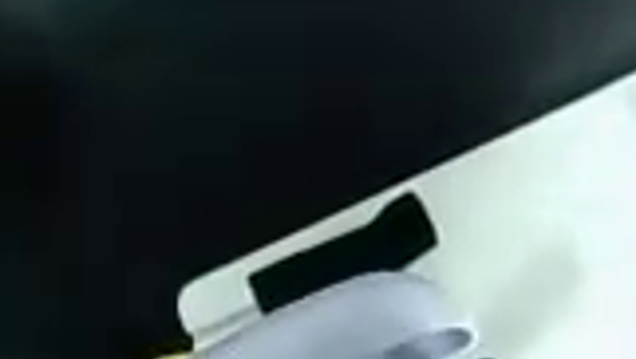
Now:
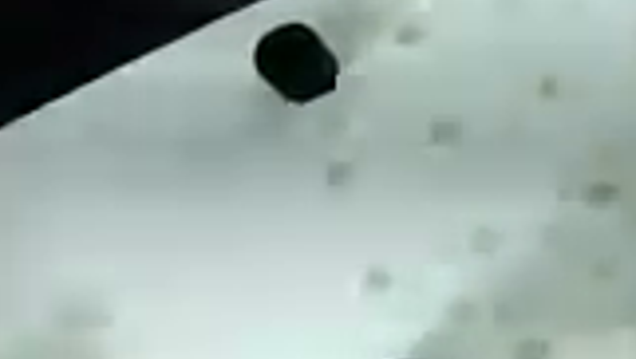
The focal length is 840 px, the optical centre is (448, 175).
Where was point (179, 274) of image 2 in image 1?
[618, 215]
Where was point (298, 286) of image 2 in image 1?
out of view
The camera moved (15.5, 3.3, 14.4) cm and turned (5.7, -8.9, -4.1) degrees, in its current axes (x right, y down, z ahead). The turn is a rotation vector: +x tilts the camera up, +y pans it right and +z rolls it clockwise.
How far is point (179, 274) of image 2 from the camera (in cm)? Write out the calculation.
Same point in image 1: (618, 215)
Lens distortion: too large to triangulate
Depth ≈ 14.5 cm
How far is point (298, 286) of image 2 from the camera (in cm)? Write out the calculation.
Same point in image 1: out of view, so can't triangulate
Depth ≈ 14.1 cm
